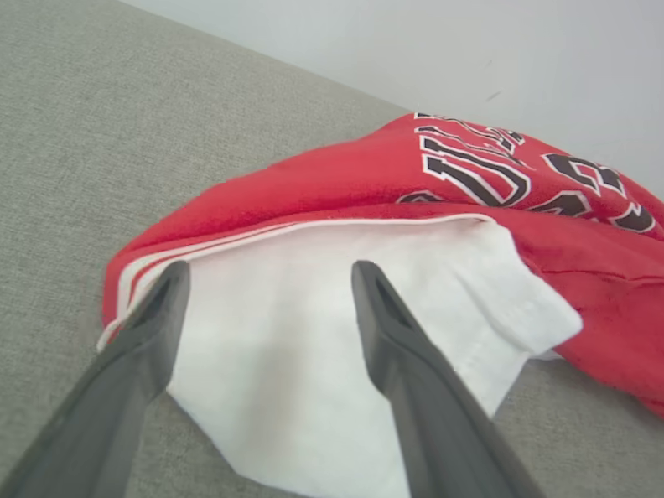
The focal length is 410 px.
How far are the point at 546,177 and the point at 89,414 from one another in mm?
214

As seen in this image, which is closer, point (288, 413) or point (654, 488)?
point (288, 413)

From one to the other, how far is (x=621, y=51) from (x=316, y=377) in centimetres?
56.7

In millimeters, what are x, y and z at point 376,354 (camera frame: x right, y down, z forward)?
(9, 21, 87)

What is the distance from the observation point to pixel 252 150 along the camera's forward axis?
0.23m

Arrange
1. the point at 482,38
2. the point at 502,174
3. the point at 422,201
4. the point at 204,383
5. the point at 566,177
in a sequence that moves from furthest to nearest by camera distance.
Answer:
the point at 482,38 → the point at 566,177 → the point at 502,174 → the point at 422,201 → the point at 204,383

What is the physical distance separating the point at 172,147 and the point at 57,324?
0.11m

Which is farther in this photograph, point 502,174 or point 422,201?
point 502,174

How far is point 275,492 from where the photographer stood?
13.4cm

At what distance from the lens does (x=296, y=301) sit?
0.441 ft

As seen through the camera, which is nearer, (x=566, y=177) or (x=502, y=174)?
(x=502, y=174)

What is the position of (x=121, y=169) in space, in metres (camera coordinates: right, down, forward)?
(-0.098, -0.037, 0.179)

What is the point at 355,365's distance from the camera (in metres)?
0.14

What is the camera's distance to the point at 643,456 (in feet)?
0.70

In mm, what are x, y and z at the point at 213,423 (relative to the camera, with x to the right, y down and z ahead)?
(-37, 54, 125)

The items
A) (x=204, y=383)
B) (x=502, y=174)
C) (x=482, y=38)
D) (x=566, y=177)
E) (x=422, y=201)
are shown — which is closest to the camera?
(x=204, y=383)

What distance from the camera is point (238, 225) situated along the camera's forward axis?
0.14 metres

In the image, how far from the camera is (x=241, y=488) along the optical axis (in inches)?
5.12

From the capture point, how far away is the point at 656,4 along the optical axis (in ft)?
1.53

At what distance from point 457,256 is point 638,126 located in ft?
1.93

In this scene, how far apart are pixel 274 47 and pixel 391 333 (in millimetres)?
447

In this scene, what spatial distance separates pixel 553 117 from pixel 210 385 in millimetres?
580

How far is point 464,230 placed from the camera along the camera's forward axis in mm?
152
